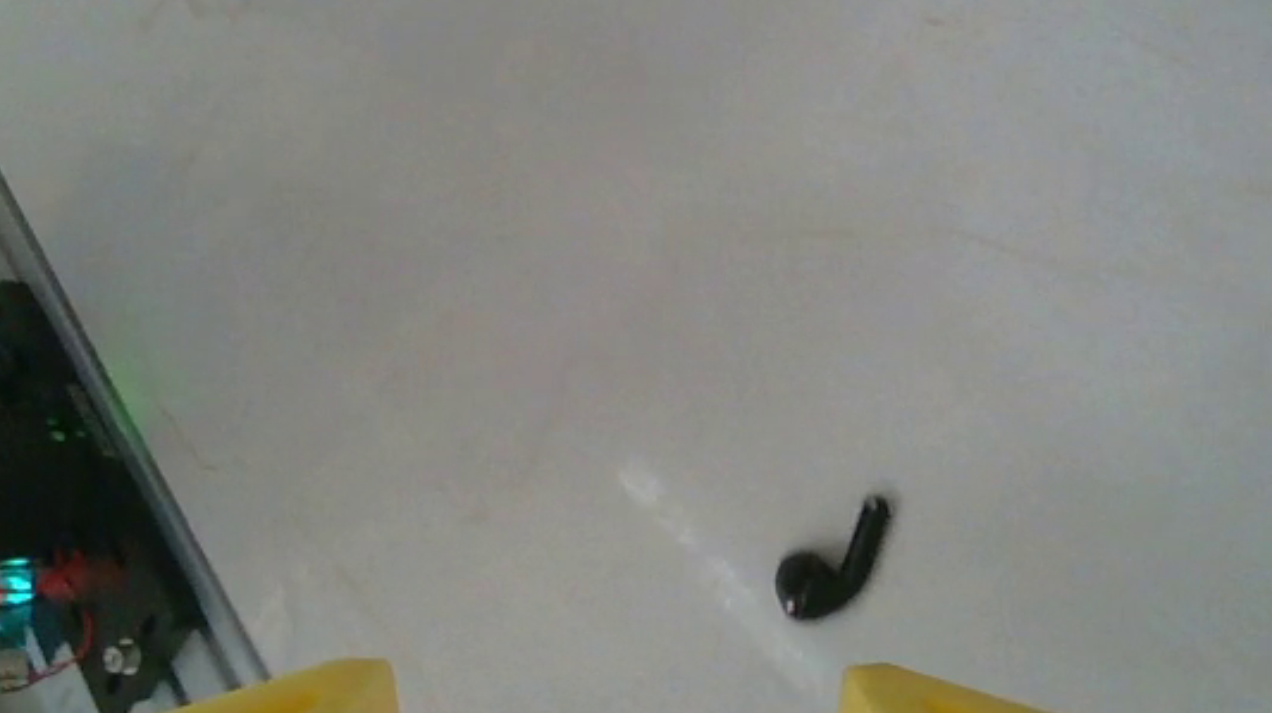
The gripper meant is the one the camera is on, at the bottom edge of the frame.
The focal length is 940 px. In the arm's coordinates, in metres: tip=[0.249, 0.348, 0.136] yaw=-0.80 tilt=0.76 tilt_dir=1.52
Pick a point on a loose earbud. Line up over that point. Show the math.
Loose earbud: at (826, 587)
Spot straight below the gripper: (932, 561)
Error right in the picture ~ -0.020 m
Error up in the picture ~ -0.007 m
Picture right, in the arm's axes = (cos(yaw), sin(yaw)) = (cos(-0.80), sin(-0.80)) = (0.697, -0.717)
Picture up, in the arm's axes = (-sin(yaw), cos(yaw)) = (0.717, 0.697)
Move = error right * picture right + error up * picture up = -0.020 * (0.697, -0.717) + (-0.007) * (0.717, 0.697) = (-0.019, 0.009) m
Goal = tip + move = (0.249, 0.348) + (-0.019, 0.009) = (0.230, 0.357) m
Length of the move = sqrt((-0.019)**2 + 0.009**2) = 0.021 m
Lined up before the move (within 0.02 m)? 0.021 >= 0.02, so no
